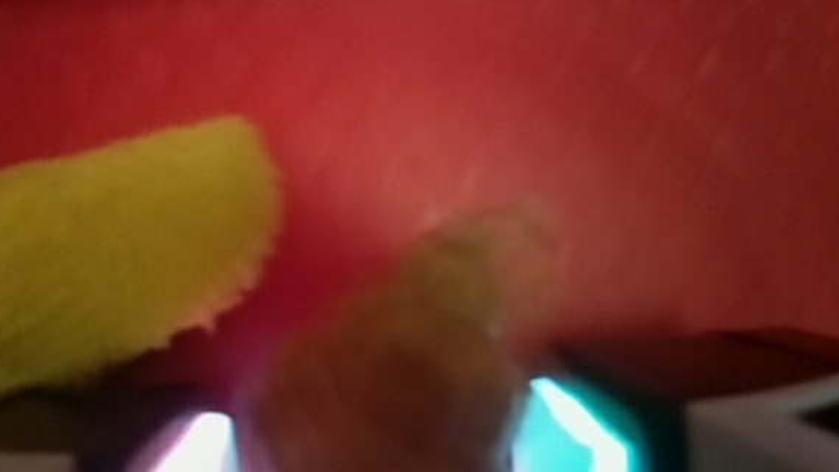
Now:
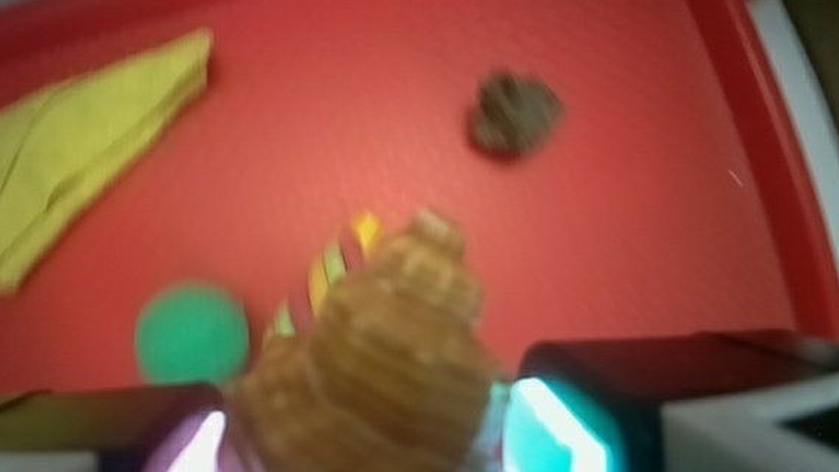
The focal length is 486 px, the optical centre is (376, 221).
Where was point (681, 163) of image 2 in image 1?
out of view
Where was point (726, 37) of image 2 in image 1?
out of view
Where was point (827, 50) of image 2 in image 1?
out of view
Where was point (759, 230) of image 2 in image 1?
out of view
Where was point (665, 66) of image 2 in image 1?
out of view
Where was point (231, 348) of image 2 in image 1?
out of view
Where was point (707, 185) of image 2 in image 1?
out of view
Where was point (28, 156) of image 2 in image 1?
out of view
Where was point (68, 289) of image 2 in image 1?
out of view
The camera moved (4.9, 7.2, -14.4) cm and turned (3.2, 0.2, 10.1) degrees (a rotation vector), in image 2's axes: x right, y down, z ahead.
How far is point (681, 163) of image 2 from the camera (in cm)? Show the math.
Same point in image 1: out of view, so can't triangulate
Depth ≈ 21.3 cm
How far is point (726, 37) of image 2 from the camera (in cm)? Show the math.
Same point in image 1: out of view, so can't triangulate
Depth ≈ 21.1 cm
